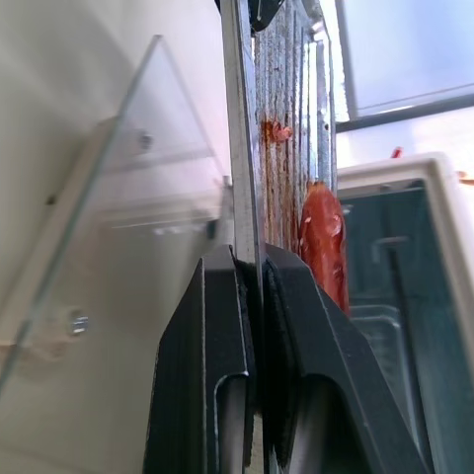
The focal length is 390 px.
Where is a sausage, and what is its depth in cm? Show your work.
Position in the image: (321, 239)
Edges: (299, 250), (345, 248)
Size in the image = √((345 − 299)² + (250 − 248)²) = 46 px
Real size ≈ 1.7 cm
Depth = focal length × real size / size in the image = 390 × 1.7 / 46 = 14.4 cm
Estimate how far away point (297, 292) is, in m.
0.068
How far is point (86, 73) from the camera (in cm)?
24.4
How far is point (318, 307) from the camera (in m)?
0.065
